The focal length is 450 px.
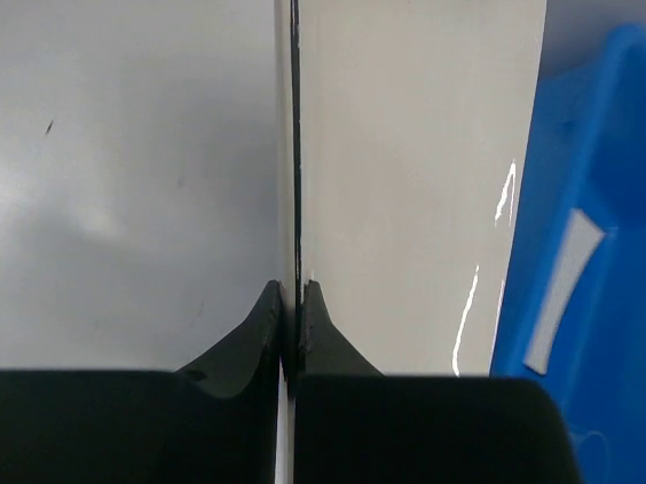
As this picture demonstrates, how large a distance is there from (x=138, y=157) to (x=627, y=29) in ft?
1.321

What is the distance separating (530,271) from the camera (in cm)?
33.5

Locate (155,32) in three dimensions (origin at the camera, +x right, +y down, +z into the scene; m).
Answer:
(-0.118, -0.148, 0.311)

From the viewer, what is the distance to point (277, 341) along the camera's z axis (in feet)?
0.304

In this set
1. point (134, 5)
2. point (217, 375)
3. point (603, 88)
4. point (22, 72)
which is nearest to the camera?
point (217, 375)

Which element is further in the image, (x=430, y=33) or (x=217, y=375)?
(x=430, y=33)

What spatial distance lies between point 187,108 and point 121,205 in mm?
85

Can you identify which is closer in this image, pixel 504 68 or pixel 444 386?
pixel 444 386

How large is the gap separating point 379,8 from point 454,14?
0.121 feet

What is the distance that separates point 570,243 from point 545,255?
30.0cm

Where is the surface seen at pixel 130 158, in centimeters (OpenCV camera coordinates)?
(-13.3, -5.8, 30.6)

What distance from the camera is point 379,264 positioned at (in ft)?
0.672

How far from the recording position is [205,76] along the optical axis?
1.083 ft

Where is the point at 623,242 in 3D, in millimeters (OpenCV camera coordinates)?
(423, 0, 636)

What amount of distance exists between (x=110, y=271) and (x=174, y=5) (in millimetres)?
195

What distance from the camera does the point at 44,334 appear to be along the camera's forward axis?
285 mm

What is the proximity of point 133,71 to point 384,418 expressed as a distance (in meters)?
0.331

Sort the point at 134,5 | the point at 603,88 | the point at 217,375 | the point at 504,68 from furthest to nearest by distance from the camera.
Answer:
the point at 603,88 > the point at 134,5 > the point at 504,68 > the point at 217,375

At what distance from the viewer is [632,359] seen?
0.567 meters

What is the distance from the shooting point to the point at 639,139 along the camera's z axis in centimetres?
50.8

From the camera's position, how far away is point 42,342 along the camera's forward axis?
28.5 cm

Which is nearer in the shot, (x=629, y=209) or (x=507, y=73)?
(x=507, y=73)

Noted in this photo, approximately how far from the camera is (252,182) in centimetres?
35.4
